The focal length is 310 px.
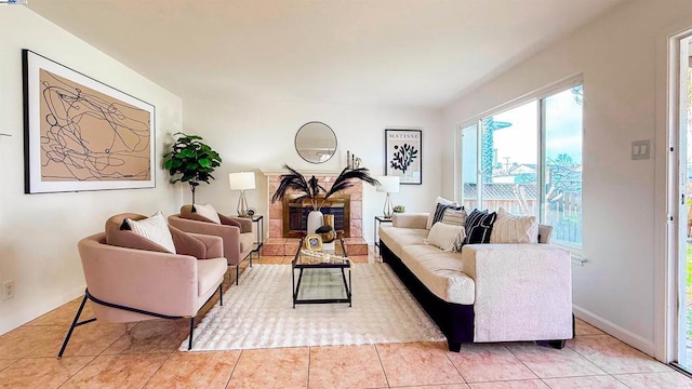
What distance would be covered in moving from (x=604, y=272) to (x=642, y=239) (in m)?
0.41

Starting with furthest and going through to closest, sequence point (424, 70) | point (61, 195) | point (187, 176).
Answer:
point (187, 176)
point (424, 70)
point (61, 195)

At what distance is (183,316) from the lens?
2.06m

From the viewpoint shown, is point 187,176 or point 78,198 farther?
point 187,176

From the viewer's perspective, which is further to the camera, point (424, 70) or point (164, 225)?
point (424, 70)

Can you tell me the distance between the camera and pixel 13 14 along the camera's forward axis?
2383mm

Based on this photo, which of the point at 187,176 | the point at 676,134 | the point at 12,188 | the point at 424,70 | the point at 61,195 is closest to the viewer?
the point at 676,134

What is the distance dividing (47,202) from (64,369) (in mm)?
1539

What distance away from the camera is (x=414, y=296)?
2930mm

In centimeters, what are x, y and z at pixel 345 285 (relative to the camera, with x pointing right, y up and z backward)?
(-1, -89, -304)

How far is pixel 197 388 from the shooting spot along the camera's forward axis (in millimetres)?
1710

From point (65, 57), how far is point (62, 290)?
2121 millimetres

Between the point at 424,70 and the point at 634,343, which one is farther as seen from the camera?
the point at 424,70

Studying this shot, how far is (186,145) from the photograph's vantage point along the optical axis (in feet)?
15.7

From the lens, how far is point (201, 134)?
17.3 feet

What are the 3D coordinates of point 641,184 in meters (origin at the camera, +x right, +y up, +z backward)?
(2.04, 0.07, -2.16)

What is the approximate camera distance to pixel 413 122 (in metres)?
5.71

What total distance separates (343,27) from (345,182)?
81.3 inches

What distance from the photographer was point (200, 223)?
3.30 metres

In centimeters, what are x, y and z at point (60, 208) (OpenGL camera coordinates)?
(-257, -12, -282)

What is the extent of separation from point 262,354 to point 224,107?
438 centimetres

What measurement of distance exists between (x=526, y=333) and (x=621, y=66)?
2075 mm

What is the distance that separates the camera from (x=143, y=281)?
2.03 metres
